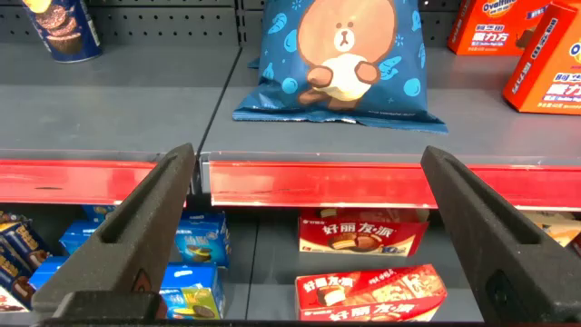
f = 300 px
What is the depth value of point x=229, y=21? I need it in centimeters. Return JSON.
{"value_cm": 49}
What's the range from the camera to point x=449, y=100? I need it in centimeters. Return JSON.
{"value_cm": 36}
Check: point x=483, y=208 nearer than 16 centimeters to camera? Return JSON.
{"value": true}
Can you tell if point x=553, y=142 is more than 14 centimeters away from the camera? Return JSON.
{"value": true}
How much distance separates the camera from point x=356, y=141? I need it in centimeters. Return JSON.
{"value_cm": 29}
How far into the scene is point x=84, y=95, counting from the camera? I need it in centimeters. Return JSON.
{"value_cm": 36}
